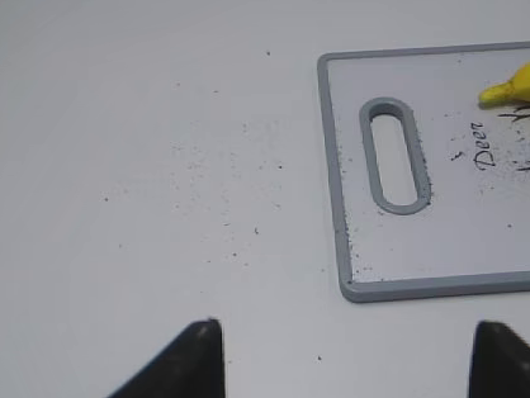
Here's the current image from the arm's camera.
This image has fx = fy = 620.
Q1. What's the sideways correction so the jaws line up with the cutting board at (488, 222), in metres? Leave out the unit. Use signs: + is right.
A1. +0.095

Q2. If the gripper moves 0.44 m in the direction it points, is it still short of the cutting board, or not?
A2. no

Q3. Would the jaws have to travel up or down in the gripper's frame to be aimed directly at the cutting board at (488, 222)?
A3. down

